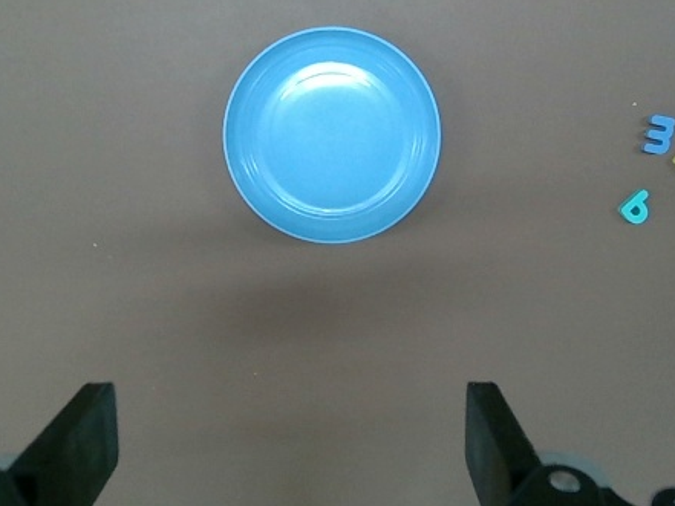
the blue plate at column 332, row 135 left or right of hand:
Right.
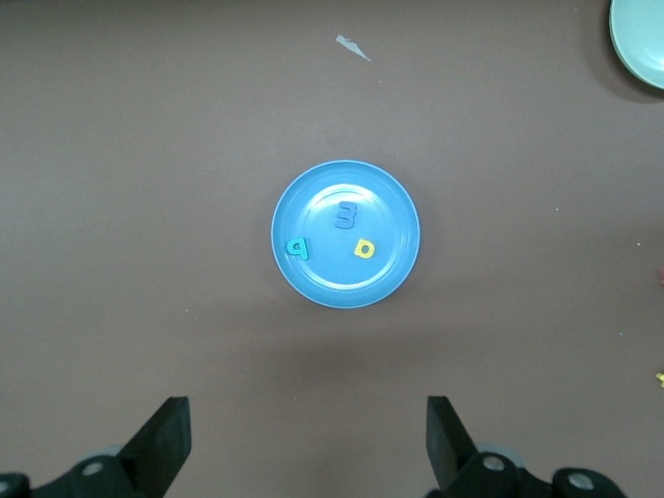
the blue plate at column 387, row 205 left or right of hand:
Right.
